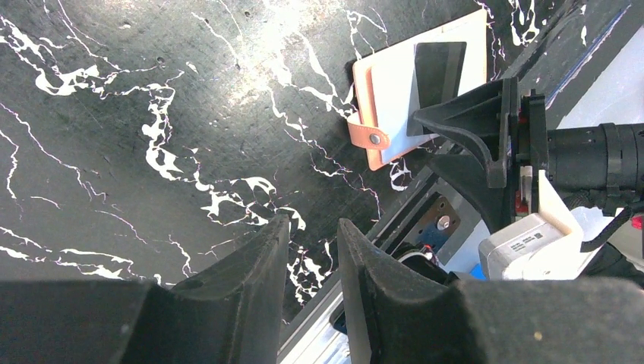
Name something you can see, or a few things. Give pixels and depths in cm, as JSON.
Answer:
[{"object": "holder", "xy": [395, 98], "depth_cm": 29.7}]

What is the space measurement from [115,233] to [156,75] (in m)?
0.113

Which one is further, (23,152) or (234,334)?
(23,152)

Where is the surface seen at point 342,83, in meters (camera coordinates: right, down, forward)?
(0.022, -0.084, 0.271)

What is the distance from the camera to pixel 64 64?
182 mm

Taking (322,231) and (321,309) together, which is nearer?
(322,231)

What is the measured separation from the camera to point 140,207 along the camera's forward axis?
9.04 inches

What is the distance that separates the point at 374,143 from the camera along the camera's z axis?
0.872ft

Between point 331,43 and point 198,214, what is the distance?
16.8cm

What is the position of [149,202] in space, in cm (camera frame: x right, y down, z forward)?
(-11.8, 1.2, 23.2)

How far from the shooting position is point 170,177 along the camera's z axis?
0.232m

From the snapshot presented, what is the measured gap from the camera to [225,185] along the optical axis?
25.5cm

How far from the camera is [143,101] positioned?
0.207 metres

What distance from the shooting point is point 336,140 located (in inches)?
11.35

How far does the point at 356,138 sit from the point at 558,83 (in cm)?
32.9

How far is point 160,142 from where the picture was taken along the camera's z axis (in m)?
0.221

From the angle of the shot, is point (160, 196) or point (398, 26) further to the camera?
point (398, 26)

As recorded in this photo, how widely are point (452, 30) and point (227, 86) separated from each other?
0.213 metres
